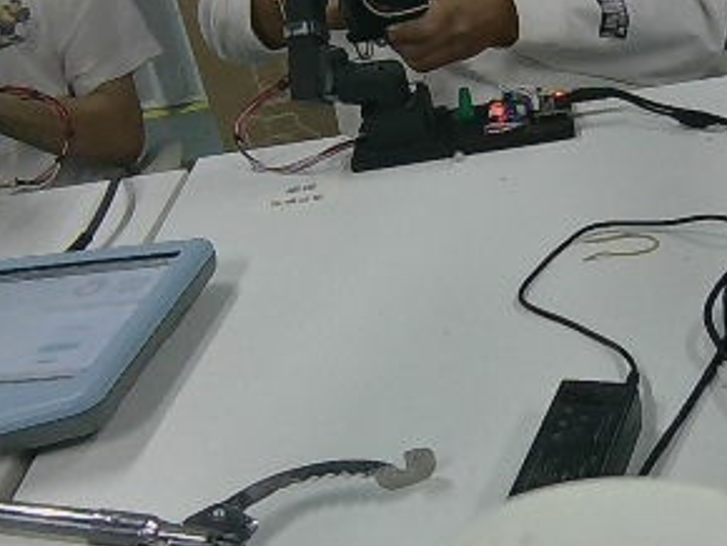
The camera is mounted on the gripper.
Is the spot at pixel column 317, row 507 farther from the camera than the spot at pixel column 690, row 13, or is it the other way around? The spot at pixel column 690, row 13.
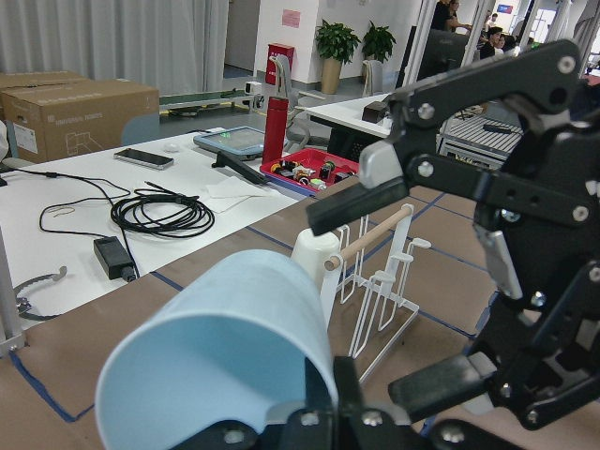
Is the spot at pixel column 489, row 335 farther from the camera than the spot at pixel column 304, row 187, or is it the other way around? The spot at pixel column 304, row 187.
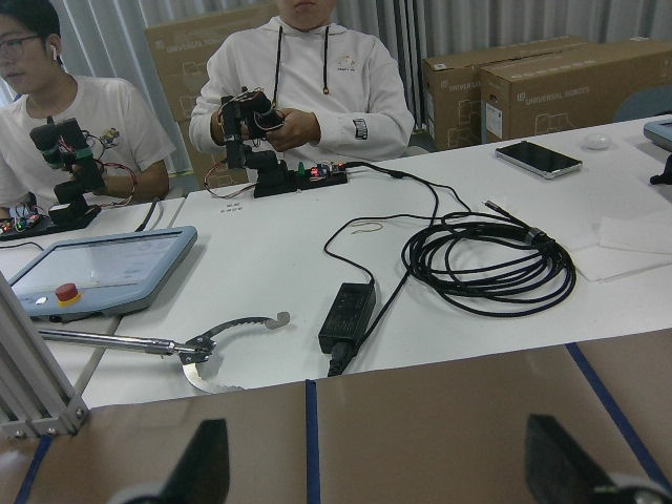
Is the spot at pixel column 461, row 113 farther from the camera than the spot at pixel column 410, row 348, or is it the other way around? The spot at pixel column 461, row 113.
